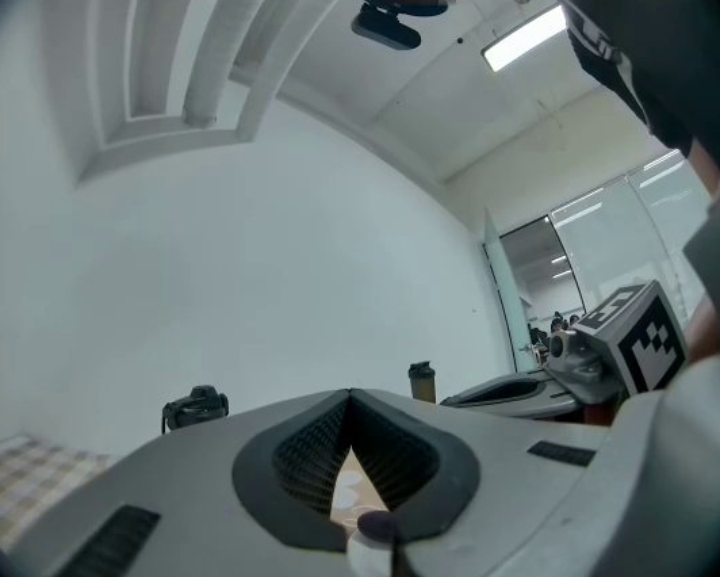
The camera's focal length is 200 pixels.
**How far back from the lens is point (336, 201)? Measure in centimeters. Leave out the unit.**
88.7

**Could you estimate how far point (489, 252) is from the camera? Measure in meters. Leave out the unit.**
2.060

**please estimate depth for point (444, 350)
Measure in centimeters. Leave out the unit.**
107.3

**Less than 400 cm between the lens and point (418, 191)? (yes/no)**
Yes.

